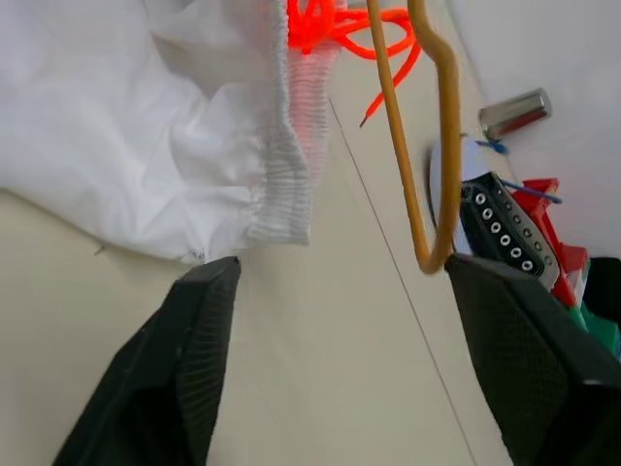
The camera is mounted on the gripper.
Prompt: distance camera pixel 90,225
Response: ~6.0 inches.

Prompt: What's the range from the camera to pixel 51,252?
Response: ~5.7 inches.

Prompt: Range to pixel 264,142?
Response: ~6.1 inches.

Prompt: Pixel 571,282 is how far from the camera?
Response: ~18.1 inches.

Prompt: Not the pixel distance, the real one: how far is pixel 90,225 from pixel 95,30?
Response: ~3.6 inches.

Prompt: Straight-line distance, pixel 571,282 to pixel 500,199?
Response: ~6.2 inches.

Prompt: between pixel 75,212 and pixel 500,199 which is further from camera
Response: Pixel 500,199.

